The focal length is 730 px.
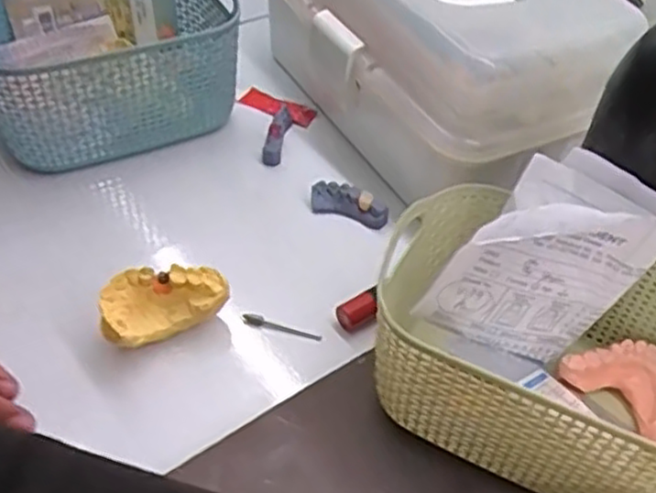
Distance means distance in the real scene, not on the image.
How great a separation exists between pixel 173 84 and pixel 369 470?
0.893 feet

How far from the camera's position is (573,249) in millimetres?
330

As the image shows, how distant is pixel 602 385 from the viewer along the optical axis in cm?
37.4

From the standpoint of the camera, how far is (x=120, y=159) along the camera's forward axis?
19.59 inches

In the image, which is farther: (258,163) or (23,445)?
(258,163)

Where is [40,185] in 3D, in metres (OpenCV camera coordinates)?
(-0.185, -0.039, 0.490)

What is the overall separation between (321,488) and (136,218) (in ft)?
0.840

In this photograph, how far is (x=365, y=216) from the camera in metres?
0.471

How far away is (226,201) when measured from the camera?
0.512 m

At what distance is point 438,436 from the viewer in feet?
1.117

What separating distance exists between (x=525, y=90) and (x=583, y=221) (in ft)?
0.397

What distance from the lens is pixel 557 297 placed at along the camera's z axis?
0.350 m

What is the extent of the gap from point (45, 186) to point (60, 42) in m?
0.111

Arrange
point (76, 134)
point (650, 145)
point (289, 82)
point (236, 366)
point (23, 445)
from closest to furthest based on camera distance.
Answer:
point (23, 445), point (650, 145), point (236, 366), point (76, 134), point (289, 82)

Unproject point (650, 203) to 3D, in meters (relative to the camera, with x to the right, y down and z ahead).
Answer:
(0.148, -0.020, 0.327)

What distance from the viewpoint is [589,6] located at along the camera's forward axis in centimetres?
44.2

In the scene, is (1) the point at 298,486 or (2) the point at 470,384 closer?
(2) the point at 470,384

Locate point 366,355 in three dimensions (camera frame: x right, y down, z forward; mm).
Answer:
(20, 58, 387)

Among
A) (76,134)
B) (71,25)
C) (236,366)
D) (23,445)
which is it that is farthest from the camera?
(71,25)

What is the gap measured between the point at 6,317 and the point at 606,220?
0.399 m

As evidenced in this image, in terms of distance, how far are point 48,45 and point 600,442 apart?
1.455 ft

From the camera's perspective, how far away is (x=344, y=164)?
0.529 metres

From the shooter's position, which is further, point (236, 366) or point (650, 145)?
point (236, 366)
